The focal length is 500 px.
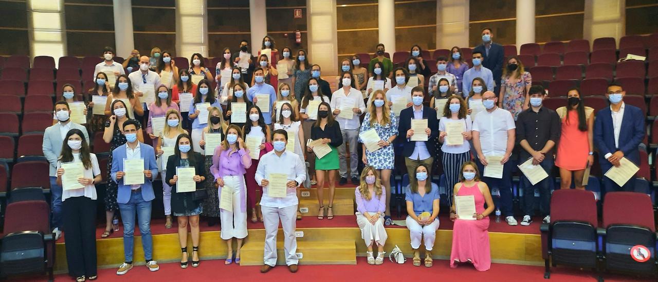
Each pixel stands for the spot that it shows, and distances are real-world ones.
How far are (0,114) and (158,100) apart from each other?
274 centimetres

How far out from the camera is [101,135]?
23.3 ft

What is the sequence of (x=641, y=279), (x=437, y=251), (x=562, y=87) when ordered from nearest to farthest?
(x=641, y=279) → (x=437, y=251) → (x=562, y=87)

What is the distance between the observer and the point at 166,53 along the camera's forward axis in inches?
354

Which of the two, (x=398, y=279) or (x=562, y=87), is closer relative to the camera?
(x=398, y=279)

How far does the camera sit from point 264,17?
1490 cm

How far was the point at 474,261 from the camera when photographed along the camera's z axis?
5.92 metres

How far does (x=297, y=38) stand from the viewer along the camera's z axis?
15000mm

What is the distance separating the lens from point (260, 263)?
250 inches

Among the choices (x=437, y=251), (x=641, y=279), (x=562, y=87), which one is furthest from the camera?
(x=562, y=87)

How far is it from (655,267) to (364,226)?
10.3 feet

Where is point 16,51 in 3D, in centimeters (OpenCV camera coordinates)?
(-847, -242, 1354)

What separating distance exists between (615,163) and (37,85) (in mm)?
9899

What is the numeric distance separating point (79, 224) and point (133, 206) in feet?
2.02

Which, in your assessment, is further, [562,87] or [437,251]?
[562,87]

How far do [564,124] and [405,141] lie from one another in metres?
2.02

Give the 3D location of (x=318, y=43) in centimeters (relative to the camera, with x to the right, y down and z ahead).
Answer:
(-32, -298, 1529)

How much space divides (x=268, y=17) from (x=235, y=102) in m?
8.67

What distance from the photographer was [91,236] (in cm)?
590

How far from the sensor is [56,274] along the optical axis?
20.2ft

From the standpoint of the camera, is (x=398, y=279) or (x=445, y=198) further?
(x=445, y=198)

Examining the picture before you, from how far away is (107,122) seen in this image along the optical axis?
6641 millimetres

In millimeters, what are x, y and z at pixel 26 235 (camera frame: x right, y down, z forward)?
(-3446, 1080, 5695)
